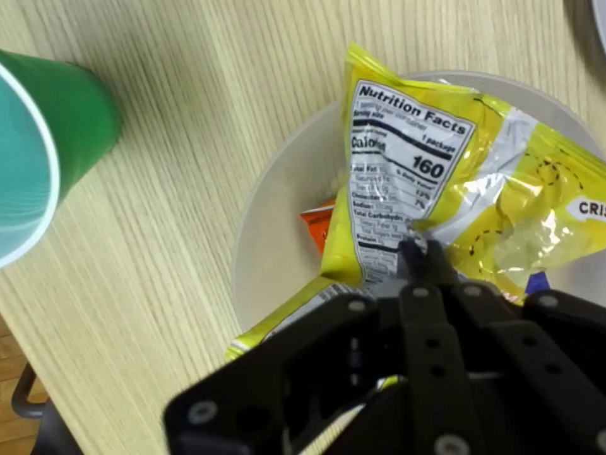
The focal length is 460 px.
range to the point at 10,73 = 16 centimetres
range to the point at 74,150 = 20 centimetres
range to the point at 533,343 = 9 centimetres
range to the point at 116,289 = 32 centimetres
range to the point at 91,126 = 23 centimetres
range to the point at 162,302 = 33 centimetres
sensor-to-point at 38,178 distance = 26 centimetres
